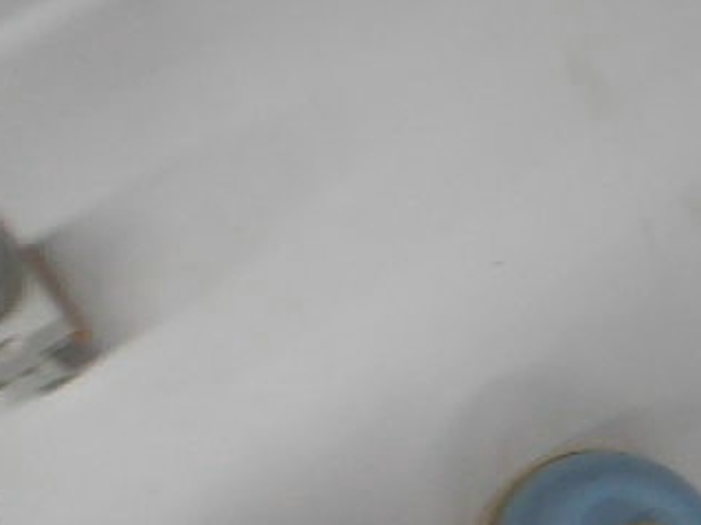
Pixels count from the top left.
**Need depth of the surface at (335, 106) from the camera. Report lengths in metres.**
0.309 m

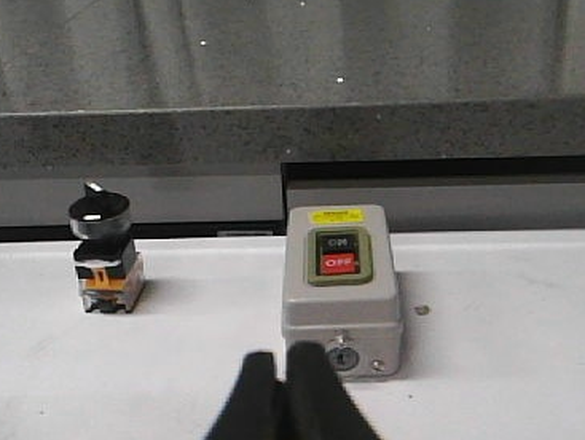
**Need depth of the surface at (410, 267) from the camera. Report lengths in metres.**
0.491 m

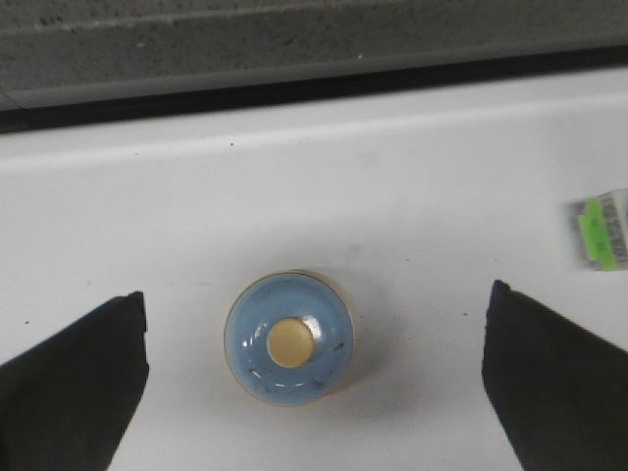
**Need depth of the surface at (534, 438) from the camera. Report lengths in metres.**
0.082 m

